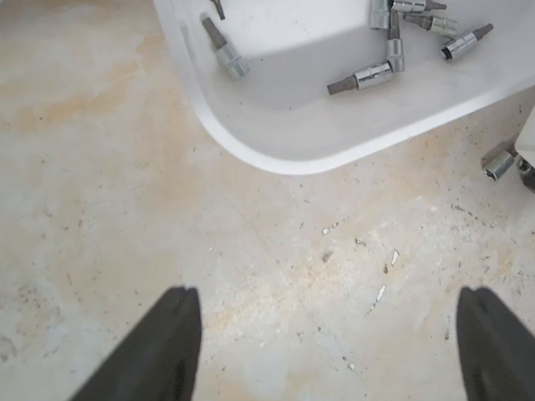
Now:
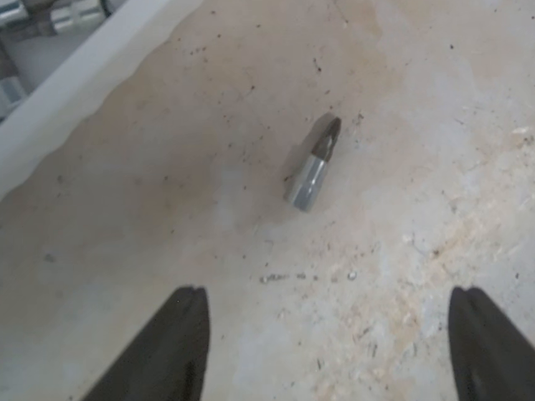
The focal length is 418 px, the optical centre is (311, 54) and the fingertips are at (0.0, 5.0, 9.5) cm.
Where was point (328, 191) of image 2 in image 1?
[499, 176]
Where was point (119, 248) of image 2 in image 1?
[395, 152]
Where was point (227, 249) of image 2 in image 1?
[443, 181]
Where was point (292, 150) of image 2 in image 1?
[497, 144]
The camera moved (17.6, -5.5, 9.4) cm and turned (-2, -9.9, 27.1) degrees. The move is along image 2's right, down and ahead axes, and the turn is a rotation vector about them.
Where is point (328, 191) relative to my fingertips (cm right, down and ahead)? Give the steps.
Same point in image 1: (499, 176)
Lens distortion: small
Corrected for the turn = (499, 176) rotated by (2, 9.9, -27.1) degrees = (627, 47)
Disparity in x = 627 − 328 = 299 px
Pixels from centre = 627 − 311 = 316 px
Depth = (focal length × move right − pixels from centre × move ahead) / disparity = (418 × 17.6 − 316 × 9.4) / 299 = (7356.8 − 2970.4) / 299 = 4386.4 / 299 = 14.7 cm
Right of the camera ≈ 0.6 cm
Down from the camera ≈ 4.5 cm
Offset = (right, down, depth) − fingertips = (0.6, 4.5, 14.7) − (0.0, 5.0, 9.5) = (0.6, -0.5, 5.2) cm
Between the fingers? no
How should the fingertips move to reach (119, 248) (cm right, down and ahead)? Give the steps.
Same point in image 1: (395, 152)
Lens distortion: small
Corrected for the turn = (395, 152) rotated by (2, 9.9, -27.1) degrees = (505, 74)
Disparity in x = 505 − 119 = 386 px
Pixels from centre = 505 − 311 = 194 px
Depth = (focal length × move right − pixels from centre × move ahead) / disparity = (418 × 17.6 − 194 × 9.4) / 386 = (7356.8 − 1823.6) / 386 = 5533.2 / 386 = 14.3 cm
Right of the camera ≈ -6.6 cm
Down from the camera ≈ 6.3 cm
Offset = (right, down, depth) − fingertips = (-6.6, 6.3, 14.3) − (0.0, 5.0, 9.5) = (-6.6, 1.3, 4.8) cm
Between the fingers? no
